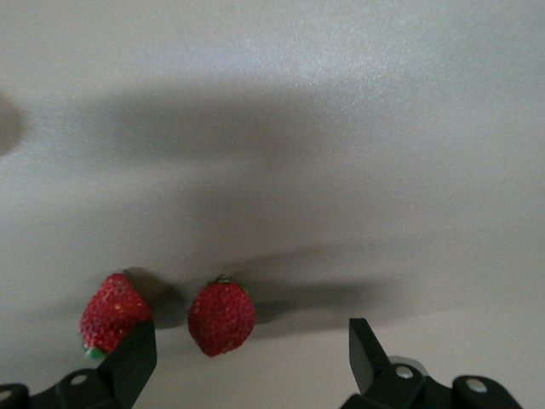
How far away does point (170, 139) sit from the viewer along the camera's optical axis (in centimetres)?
14.4

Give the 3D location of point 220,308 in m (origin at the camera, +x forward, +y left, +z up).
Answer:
(0.155, 0.026, -0.048)

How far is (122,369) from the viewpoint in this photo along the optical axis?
11.7 centimetres

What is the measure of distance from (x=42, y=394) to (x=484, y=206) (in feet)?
0.616

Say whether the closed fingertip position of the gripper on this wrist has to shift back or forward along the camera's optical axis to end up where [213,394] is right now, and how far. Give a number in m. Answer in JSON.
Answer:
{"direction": "forward", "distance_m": 0.023}

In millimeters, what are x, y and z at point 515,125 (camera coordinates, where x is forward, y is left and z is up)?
(139, -103, 34)

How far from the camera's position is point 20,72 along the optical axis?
0.136 m

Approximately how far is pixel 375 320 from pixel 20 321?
0.188 m

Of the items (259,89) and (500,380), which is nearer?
(259,89)

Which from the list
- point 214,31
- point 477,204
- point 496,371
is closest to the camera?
point 214,31

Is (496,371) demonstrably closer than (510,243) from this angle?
No

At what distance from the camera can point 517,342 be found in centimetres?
17.3

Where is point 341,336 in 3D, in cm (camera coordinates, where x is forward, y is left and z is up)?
(17.4, -3.5, -6.9)

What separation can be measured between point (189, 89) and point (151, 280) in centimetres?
9.5

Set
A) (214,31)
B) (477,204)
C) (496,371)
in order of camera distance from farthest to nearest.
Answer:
(496,371) → (477,204) → (214,31)

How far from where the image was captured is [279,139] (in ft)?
0.471

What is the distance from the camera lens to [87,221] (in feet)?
0.513

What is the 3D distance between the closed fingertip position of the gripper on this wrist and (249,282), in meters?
0.021

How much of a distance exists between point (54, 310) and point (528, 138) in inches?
9.55

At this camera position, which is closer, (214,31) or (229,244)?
(214,31)

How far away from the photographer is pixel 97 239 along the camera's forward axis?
15.9cm

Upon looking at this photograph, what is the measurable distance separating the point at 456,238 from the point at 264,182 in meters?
0.095

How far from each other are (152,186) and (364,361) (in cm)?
11.6

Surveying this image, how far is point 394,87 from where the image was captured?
0.136 metres

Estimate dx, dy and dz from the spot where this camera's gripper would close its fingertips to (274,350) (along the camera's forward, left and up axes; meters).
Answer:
(0.013, -0.011, -0.018)

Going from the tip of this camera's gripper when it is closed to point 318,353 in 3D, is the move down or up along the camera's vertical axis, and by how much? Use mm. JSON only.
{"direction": "down", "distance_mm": 20}

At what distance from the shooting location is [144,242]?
16.0cm
